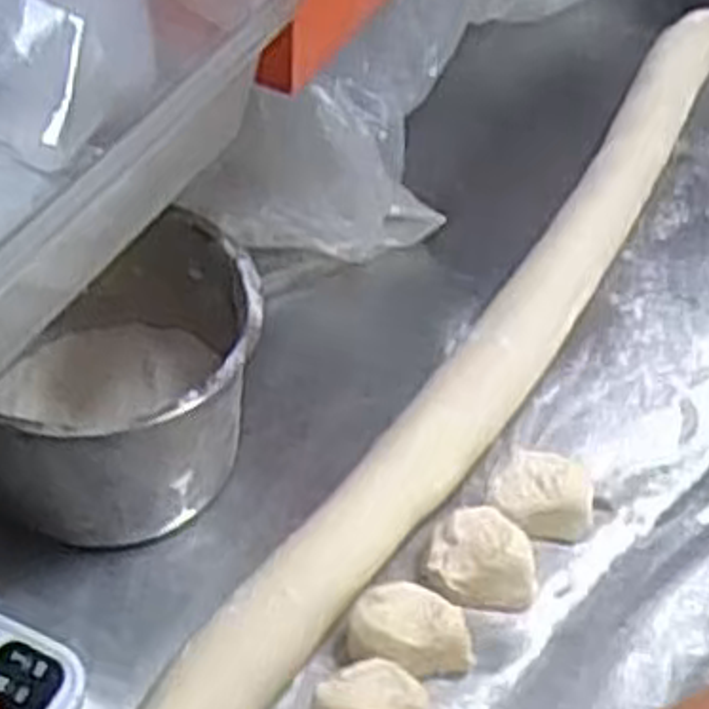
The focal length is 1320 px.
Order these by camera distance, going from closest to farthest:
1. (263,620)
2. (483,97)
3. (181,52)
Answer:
(181,52), (263,620), (483,97)

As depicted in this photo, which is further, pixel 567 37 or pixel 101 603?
pixel 567 37

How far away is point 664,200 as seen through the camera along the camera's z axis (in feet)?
2.873

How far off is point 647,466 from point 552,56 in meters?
0.423

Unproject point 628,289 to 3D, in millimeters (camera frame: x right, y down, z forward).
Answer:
(170, -40, 821)

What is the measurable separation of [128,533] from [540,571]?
0.688 ft

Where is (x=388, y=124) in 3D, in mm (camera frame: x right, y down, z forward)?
(21, -138, 802)

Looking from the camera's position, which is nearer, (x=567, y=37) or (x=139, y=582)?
(x=139, y=582)

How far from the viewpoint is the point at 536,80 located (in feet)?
3.369

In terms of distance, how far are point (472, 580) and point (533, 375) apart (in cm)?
14.8

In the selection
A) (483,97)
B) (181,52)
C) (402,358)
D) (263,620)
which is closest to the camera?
(181,52)

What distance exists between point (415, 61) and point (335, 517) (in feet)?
1.096

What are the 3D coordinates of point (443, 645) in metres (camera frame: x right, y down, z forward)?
(0.042, 0.135, 0.607)

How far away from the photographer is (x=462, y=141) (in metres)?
1.016

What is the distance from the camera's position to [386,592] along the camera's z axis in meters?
0.615

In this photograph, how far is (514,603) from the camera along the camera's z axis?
25.47 inches

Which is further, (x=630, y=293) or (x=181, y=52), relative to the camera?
(x=630, y=293)

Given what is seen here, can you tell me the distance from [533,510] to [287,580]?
133 millimetres

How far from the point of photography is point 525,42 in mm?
1012

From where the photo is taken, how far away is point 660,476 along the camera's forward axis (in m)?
0.716

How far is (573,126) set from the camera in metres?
1.053

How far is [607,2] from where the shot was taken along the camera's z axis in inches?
40.58

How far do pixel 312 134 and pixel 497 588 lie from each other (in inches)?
11.41
